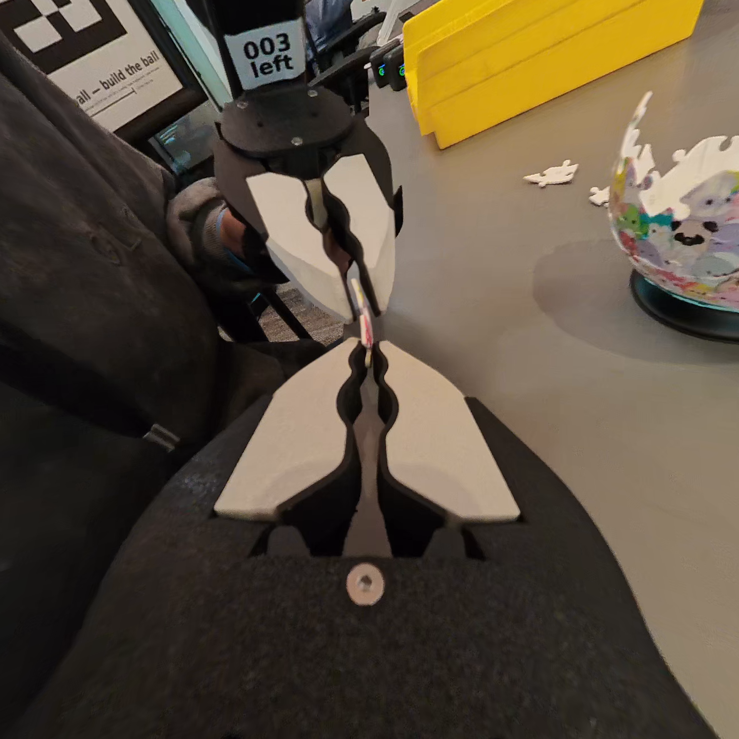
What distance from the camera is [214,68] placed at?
10.823 ft

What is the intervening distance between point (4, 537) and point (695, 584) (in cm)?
27.7

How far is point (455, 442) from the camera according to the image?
0.262ft

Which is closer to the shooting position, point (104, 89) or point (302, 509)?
point (302, 509)

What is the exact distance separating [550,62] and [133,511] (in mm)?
554

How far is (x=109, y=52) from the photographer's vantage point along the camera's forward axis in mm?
400

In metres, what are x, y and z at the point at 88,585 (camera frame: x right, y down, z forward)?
(-0.138, 0.106, 0.153)

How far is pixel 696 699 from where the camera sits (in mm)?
105

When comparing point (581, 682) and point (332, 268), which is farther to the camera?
point (332, 268)

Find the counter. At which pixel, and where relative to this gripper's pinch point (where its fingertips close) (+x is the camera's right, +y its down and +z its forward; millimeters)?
(500,280), offset (103, -60, 100)

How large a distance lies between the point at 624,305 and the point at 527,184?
0.567 ft

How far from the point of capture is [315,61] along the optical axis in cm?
138.3

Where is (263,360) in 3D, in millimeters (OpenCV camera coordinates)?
(-113, -9, 330)

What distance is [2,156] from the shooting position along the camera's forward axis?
0.531ft

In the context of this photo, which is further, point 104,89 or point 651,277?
point 104,89

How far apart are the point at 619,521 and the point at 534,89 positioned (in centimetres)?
45.4

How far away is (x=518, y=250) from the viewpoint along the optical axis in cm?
25.4

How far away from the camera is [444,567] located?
0.051m
